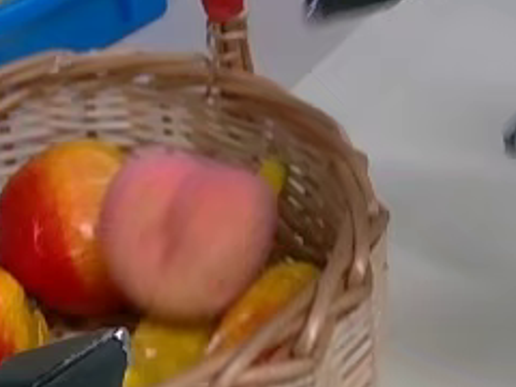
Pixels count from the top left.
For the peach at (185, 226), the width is 0.059 m.
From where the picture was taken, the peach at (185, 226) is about 0.282 m away.
